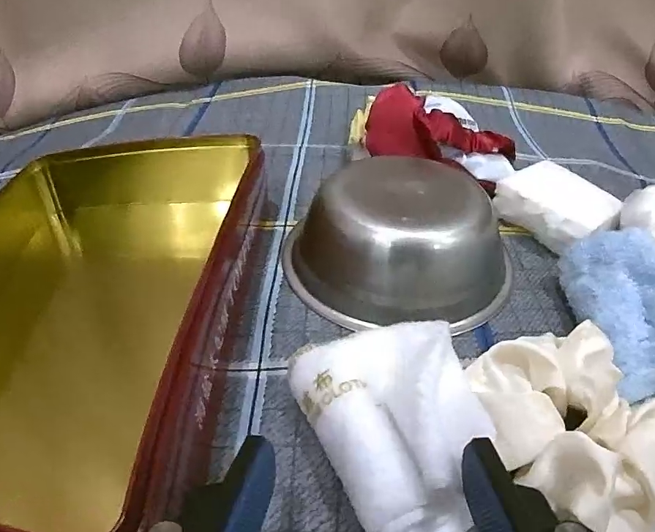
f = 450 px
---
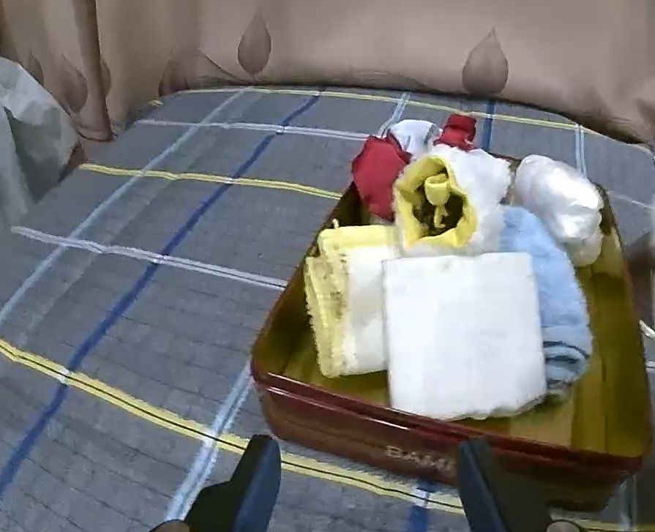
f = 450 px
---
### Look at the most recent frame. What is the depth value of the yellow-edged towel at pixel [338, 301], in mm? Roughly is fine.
The yellow-edged towel at pixel [338, 301] sits about 212 millimeters away.

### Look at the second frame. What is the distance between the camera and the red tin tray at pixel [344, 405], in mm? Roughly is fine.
It's 167 millimeters away.

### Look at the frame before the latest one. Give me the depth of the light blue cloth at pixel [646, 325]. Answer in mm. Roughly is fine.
It's about 163 millimeters away.

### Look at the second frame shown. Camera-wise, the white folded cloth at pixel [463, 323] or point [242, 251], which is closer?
The white folded cloth at pixel [463, 323] is in front.

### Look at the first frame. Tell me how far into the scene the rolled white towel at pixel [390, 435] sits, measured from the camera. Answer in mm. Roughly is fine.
It's roughly 130 millimeters from the lens.

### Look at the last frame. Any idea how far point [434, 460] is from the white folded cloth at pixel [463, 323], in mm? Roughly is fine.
Somewhere around 60 millimeters.

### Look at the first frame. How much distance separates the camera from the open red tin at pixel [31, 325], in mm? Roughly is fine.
Roughly 206 millimeters.

